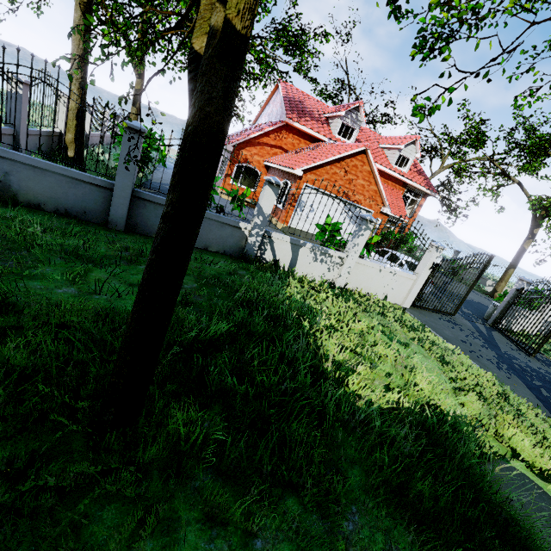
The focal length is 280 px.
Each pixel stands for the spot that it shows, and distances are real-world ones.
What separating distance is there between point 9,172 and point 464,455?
9414 mm

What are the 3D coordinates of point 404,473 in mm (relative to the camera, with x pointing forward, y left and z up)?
(2879, -1345, -2074)

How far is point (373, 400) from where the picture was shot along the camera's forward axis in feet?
12.6

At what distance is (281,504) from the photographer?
224 cm

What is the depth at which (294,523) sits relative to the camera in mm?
2082

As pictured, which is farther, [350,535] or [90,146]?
[90,146]

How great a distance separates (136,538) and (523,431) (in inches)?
251

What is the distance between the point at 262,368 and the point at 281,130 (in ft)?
64.3

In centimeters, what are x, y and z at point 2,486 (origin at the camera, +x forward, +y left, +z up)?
(171, 170, -131)

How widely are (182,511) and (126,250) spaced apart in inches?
184

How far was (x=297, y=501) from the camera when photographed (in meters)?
2.34

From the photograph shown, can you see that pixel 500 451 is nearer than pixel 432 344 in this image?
Yes

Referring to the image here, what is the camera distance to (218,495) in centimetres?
200

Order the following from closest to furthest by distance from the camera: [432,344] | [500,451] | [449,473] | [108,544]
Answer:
[108,544] → [449,473] → [500,451] → [432,344]

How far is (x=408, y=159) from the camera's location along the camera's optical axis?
76.9 ft

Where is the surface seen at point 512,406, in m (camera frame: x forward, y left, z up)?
(5.78, -4.97, -2.75)

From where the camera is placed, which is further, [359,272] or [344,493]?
[359,272]

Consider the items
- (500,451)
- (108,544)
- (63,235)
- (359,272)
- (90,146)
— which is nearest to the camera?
(108,544)

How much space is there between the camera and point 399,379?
15.8 ft

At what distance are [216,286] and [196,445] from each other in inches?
135

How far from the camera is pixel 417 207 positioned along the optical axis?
25.6 metres

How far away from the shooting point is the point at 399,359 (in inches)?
208

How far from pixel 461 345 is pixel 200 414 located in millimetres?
9120
